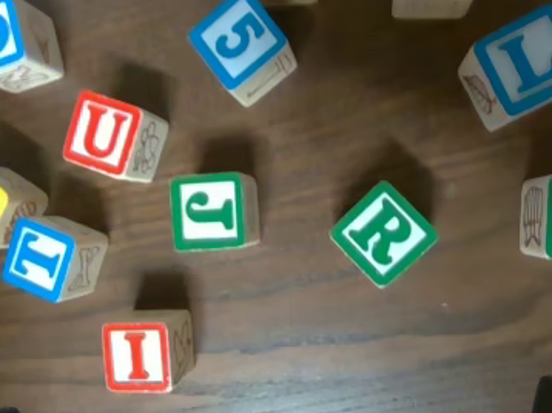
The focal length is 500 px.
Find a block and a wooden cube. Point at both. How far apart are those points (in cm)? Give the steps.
Block: pixel (523, 68), depth: about 17.5 cm
Wooden cube: pixel (150, 361), depth: about 20.9 cm
Difference across the image: about 17.8 cm
Depth difference = 20.9 - 17.5 = 3.4 cm
Distance = sqrt(difference across the image^2 + depth difference^2) = sqrt(17.8^2 + 3.4^2) = 18.1 cm
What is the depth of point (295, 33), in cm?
21.9
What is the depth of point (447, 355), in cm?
21.5
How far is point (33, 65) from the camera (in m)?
0.22
